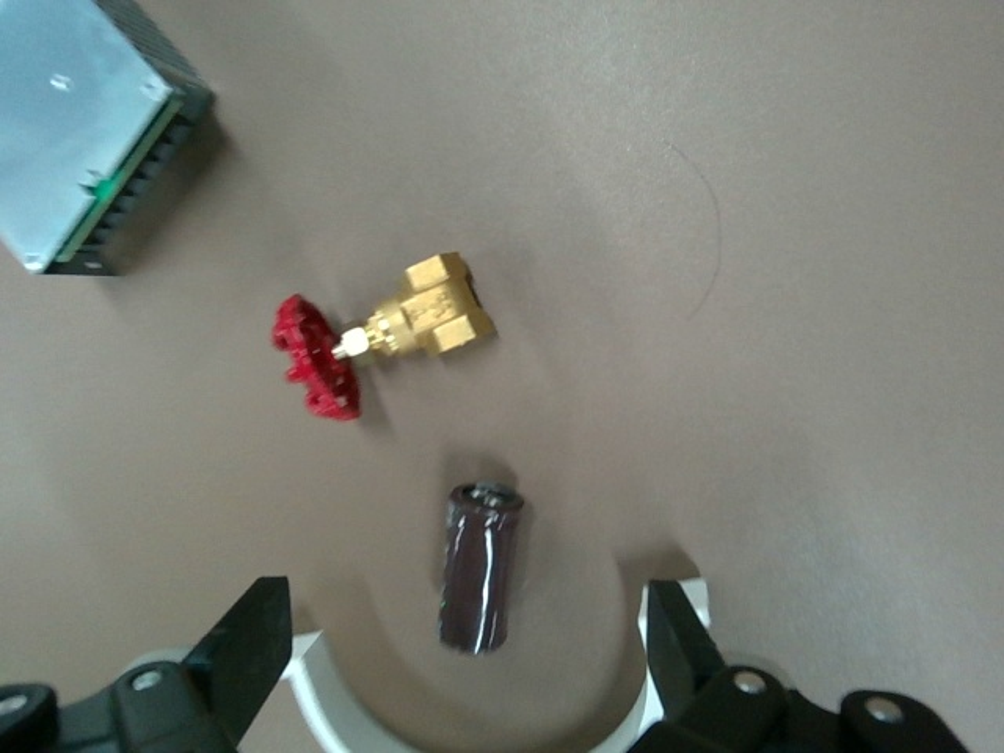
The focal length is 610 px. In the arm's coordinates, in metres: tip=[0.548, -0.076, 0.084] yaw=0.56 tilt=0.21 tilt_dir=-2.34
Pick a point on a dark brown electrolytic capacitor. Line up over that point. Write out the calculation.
Dark brown electrolytic capacitor: pixel (482, 513)
Going straight down, the gripper lands at: (521, 511)
Error right in the image ≈ -0.013 m
Error up in the image ≈ 0.002 m
Image right, in the arm's axes = (cos(yaw), sin(yaw)) = (cos(0.56), sin(0.56)) = (0.847, 0.531)
Image up, in the arm's axes = (-sin(yaw), cos(yaw)) = (-0.531, 0.847)
Move = error right × image right + error up × image up = -0.013 × (0.847, 0.531) + 0.002 × (-0.531, 0.847) = (-0.012, -0.005) m
New position = tip + move = (0.548, -0.076) + (-0.012, -0.005) = (0.536, -0.081) m
Distance to move = √((-0.012)² + (-0.005)²) = 0.013 m
Already lined up (within 0.02 m)? 0.013 < 0.02, so yes
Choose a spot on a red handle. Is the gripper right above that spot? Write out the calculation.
Red handle: pixel (301, 333)
Going straight down, the gripper lands at: (521, 511)
Error right in the image ≈ -0.073 m
Error up in the image ≈ 0.073 m
Image right, in the arm's axes = (cos(yaw), sin(yaw)) = (cos(0.56), sin(0.56)) = (0.847, 0.531)
Image up, in the arm's axes = (-sin(yaw), cos(yaw)) = (-0.531, 0.847)
Move = error right × image right + error up × image up = -0.073 × (0.847, 0.531) + 0.073 × (-0.531, 0.847) = (-0.101, 0.023) m
New position = tip + move = (0.548, -0.076) + (-0.101, 0.023) = (0.447, -0.053) m
Distance to move = √((-0.101)² + 0.023²) = 0.104 m
Lined up (within 0.02 m)? 0.104 ≥ 0.02, so no
